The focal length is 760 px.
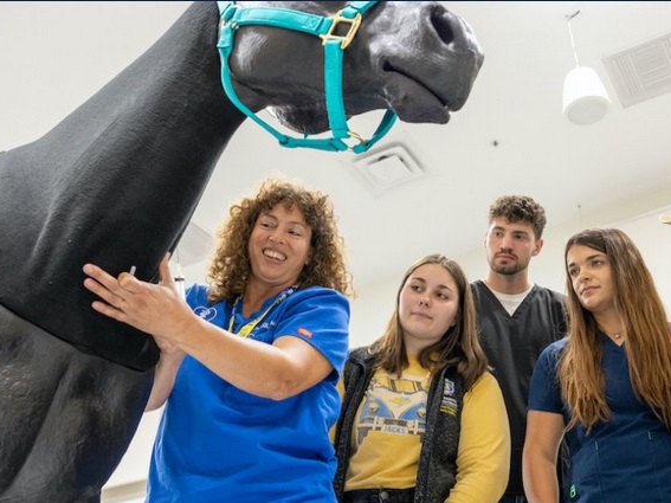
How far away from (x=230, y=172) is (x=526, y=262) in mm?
2167

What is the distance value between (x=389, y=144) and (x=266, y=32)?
312 centimetres

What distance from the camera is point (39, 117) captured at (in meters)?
3.30

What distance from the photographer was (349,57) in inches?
37.5

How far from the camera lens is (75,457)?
0.94 meters

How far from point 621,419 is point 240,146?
2.78 meters

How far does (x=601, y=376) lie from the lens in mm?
1542

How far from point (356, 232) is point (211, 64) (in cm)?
394

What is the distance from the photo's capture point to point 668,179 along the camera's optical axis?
4500mm

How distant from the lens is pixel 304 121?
107cm

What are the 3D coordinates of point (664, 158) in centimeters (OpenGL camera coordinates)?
(191, 54, -429)

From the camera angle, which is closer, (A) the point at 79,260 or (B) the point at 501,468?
(A) the point at 79,260

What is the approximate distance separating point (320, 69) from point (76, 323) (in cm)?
43

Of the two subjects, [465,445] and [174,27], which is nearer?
[174,27]

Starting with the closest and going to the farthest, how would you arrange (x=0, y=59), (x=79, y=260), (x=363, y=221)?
(x=79, y=260) < (x=0, y=59) < (x=363, y=221)

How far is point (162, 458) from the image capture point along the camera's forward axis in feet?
3.75

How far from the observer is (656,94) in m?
3.73

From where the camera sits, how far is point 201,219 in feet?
15.1

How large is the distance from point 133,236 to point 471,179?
3630 millimetres

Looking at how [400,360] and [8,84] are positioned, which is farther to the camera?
[8,84]

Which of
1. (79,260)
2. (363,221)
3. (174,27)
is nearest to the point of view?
(79,260)

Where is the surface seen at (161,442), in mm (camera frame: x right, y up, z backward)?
(-261, -287, -1163)

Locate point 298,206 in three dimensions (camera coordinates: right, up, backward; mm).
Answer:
(-66, 82, -1386)
